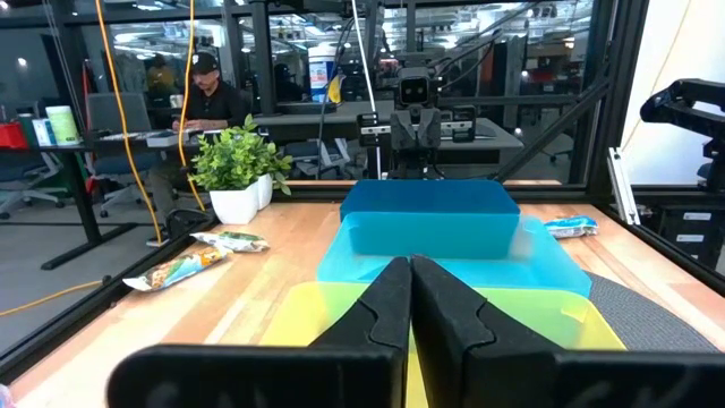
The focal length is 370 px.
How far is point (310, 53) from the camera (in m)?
1.330
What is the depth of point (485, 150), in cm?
105.4
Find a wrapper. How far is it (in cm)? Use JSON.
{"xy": [189, 264], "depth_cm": 50.3}
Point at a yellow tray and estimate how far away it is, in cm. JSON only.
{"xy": [555, 312], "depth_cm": 30.9}
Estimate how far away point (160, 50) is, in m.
3.402
